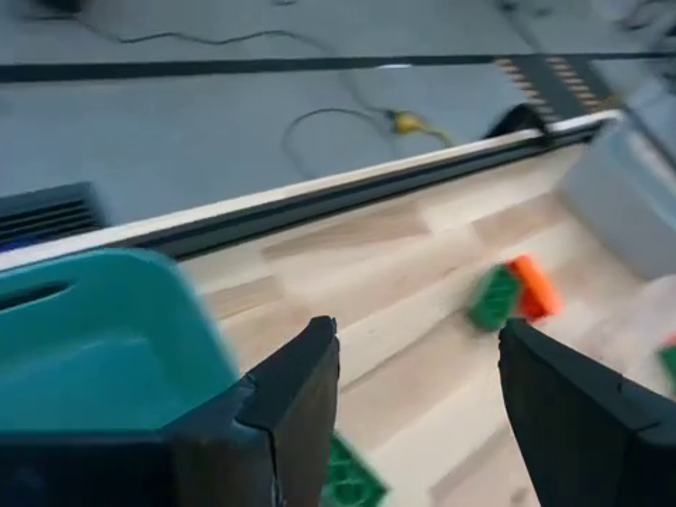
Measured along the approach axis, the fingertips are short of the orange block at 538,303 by 0.30 m.
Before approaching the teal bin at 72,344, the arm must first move 0.19 m left and 0.08 m down.
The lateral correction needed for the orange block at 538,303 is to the right.
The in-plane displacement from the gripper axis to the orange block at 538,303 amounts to 0.14 m right and 0.13 m down.
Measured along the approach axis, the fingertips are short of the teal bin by 0.14 m.
